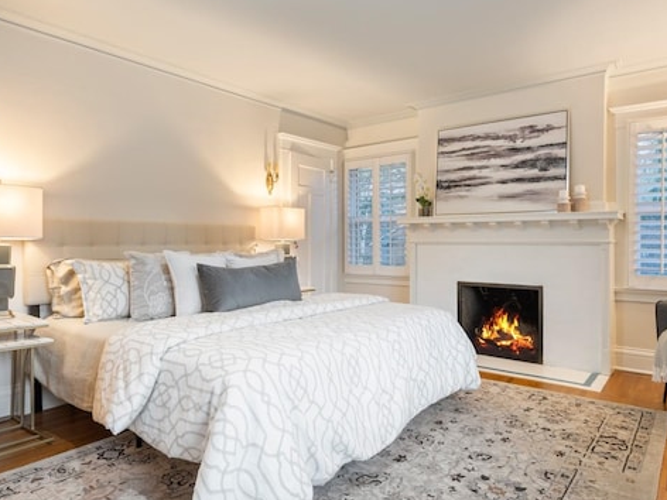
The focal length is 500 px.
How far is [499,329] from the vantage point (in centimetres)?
474

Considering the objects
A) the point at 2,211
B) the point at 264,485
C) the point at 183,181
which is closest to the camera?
the point at 264,485

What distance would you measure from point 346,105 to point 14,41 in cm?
301

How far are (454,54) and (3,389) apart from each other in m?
3.84

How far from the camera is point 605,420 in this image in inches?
121

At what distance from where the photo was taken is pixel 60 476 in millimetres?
2204

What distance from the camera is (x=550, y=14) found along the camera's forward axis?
124 inches

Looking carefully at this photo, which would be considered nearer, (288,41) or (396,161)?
(288,41)

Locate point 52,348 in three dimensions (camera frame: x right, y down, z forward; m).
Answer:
(-1.63, 0.57, 2.78)

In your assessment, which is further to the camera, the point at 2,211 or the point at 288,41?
the point at 288,41

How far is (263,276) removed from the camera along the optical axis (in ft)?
10.6

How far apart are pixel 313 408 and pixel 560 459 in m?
1.35

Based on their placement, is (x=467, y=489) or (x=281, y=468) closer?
(x=281, y=468)

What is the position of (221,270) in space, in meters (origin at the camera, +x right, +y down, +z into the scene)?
(-0.70, 0.13, 3.04)

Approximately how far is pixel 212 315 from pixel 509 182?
10.00 ft

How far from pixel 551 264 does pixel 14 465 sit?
13.3 ft

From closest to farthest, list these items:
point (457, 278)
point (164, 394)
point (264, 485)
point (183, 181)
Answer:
point (264, 485) < point (164, 394) < point (183, 181) < point (457, 278)

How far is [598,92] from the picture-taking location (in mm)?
4156

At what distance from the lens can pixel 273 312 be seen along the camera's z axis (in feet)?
9.08

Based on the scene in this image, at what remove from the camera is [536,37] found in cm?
350

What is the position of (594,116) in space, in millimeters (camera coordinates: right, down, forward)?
(2126, -1096, 4196)

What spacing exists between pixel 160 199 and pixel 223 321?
5.75 ft

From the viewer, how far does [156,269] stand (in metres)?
2.99
